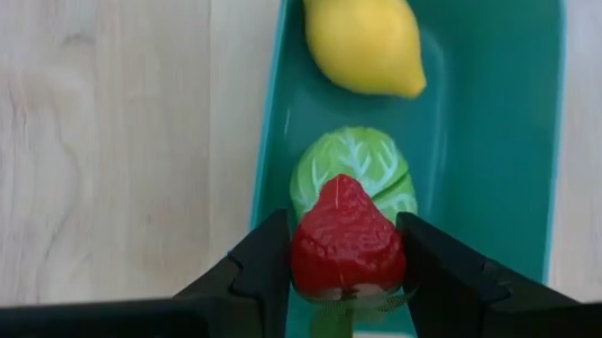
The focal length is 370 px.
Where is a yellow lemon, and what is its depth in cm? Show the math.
Location: (363, 36)
Edge pixels: (307, 42), (419, 33)
Span in the image = √((419 − 307)² + (42 − 33)²) = 112 px
Actual span ≈ 4.4 cm
Depth = focal length × actual span / span in the image = 370 × 4.4 / 112 = 14.5 cm
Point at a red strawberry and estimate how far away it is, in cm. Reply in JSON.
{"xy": [343, 227], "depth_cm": 8.8}
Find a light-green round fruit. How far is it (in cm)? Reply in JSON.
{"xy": [356, 165], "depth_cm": 12.5}
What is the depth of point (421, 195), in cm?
17.5
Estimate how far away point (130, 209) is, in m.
0.149
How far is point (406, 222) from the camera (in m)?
0.097
